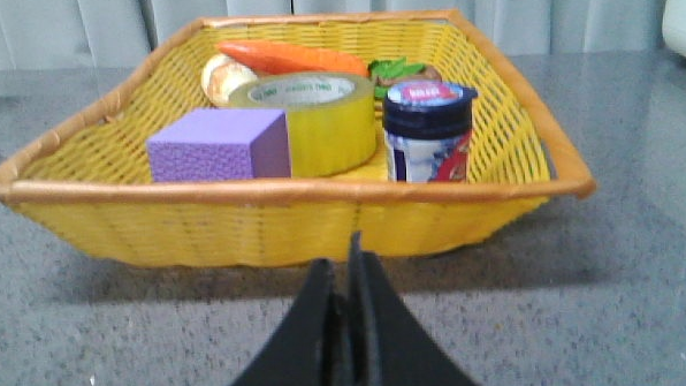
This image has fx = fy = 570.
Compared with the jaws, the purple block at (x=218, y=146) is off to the left.
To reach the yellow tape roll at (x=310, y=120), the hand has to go left.
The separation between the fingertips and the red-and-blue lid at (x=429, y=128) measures 18 centimeters.
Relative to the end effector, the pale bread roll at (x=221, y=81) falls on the left.
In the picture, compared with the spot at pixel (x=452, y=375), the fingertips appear higher.
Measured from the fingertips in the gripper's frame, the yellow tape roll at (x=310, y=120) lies 2 centimeters left, 5 centimeters down and 26 centimeters forward.
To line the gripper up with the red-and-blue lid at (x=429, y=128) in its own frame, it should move 4 centimeters right and 2 centimeters down.
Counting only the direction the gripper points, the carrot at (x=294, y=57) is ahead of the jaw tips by 41 centimeters.
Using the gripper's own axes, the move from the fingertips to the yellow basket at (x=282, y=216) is 3 centimeters left, 5 centimeters down and 14 centimeters forward.
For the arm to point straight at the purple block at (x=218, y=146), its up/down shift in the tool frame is 3 centimeters down.
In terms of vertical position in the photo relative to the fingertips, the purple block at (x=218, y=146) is further up.
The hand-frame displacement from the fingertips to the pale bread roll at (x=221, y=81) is 11 centimeters left, 5 centimeters down and 39 centimeters forward.
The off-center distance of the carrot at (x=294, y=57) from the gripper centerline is 4 centimeters left.
